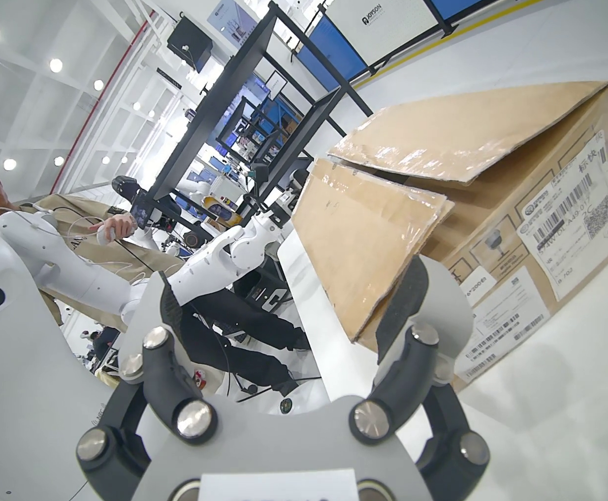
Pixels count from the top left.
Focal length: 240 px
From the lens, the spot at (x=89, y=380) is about 0.345 m away.
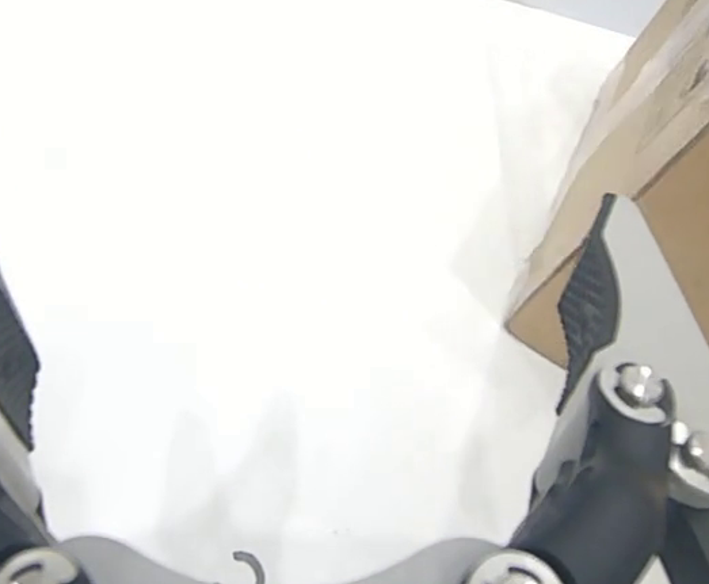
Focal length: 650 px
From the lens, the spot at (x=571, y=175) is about 0.382 m away.
